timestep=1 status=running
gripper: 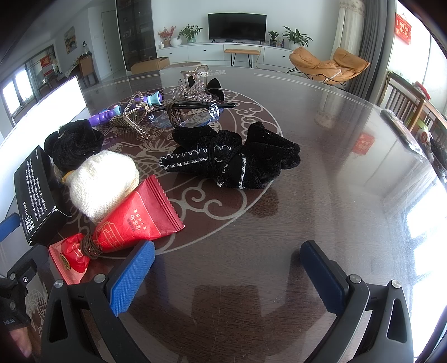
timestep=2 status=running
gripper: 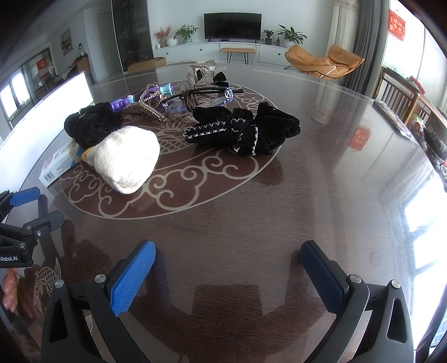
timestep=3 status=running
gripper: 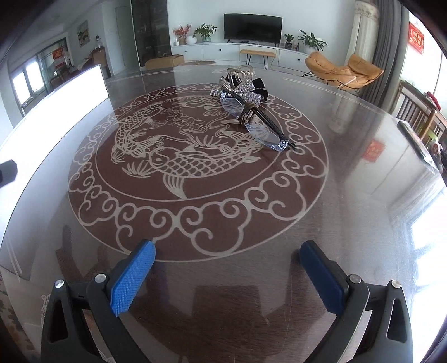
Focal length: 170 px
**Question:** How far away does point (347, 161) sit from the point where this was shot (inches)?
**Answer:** 7

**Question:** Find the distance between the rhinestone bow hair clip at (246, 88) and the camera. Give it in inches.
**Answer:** 9

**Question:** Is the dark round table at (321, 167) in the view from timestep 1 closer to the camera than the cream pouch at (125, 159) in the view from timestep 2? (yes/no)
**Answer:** No.

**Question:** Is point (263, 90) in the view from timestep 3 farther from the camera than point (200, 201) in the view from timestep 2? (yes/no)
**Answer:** Yes.

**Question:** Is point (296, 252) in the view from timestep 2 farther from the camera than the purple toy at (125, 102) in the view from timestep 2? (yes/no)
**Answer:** No.

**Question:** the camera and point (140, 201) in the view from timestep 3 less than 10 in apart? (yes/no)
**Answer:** Yes.

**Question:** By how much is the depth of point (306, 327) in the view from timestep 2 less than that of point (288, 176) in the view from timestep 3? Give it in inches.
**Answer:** 3

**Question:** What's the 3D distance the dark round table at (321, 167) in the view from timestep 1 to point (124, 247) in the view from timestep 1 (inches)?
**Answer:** 8

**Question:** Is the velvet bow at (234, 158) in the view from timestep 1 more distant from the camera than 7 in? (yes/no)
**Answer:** No.

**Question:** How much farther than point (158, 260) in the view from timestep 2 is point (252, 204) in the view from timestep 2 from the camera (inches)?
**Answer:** 1

